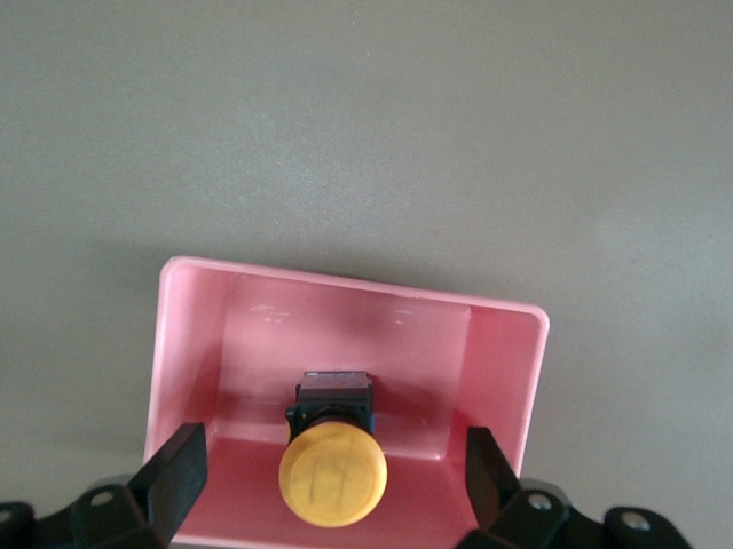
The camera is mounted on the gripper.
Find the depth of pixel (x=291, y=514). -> ~19.0 centimetres
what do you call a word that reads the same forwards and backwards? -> it's called a palindrome.
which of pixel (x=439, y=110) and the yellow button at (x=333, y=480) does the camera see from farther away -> Pixel (x=439, y=110)
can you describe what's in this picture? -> a robot gripper's two black fingers are at the bottom edge, over a plastic bin on a plain grey surface with a single push button switch inside it.
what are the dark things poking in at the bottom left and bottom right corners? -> the gripper's fingers
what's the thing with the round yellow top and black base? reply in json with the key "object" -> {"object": "push button switch"}
